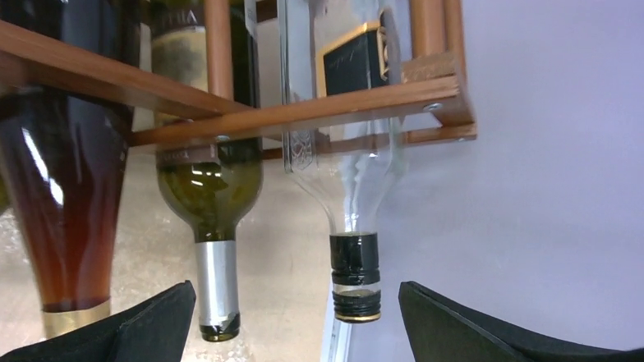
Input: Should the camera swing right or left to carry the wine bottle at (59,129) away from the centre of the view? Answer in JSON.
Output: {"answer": "right"}
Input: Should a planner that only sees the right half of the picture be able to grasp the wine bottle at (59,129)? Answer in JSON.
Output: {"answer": "no"}
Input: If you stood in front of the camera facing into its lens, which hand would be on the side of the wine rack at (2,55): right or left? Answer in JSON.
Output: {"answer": "right"}
